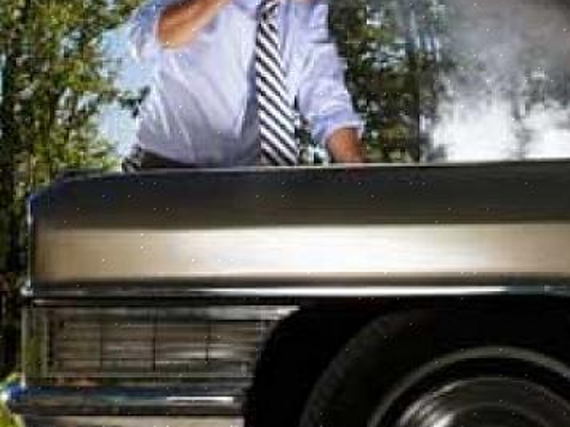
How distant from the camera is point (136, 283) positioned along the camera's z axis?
3574 mm

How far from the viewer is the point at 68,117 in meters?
35.2

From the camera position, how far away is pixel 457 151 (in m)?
6.94

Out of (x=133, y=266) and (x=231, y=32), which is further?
(x=231, y=32)

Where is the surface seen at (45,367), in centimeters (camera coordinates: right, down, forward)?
(-51, 32, 366)

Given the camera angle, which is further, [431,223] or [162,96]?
[162,96]

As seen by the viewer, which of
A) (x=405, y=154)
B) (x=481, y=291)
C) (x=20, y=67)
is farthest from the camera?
(x=20, y=67)

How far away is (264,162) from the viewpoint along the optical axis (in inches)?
178

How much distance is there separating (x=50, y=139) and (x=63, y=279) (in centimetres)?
3134

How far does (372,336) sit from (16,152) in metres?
31.9

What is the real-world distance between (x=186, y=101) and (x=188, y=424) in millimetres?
1199

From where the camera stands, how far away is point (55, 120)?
115 feet

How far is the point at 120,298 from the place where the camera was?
3.58 m

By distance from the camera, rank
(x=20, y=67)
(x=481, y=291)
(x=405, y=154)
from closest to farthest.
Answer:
(x=481, y=291) < (x=405, y=154) < (x=20, y=67)

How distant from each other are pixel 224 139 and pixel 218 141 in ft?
0.07

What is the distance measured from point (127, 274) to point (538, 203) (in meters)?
0.86

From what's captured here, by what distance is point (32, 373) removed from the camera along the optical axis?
3.68 m

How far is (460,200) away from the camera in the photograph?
11.4 feet

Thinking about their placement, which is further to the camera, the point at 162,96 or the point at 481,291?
the point at 162,96

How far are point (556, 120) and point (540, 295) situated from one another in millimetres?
1881

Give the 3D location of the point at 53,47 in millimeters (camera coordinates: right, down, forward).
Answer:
(-4642, -3346, 34599)

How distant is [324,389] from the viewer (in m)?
3.48

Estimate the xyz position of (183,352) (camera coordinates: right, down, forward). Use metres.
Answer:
(-0.21, 0.29, 3.56)
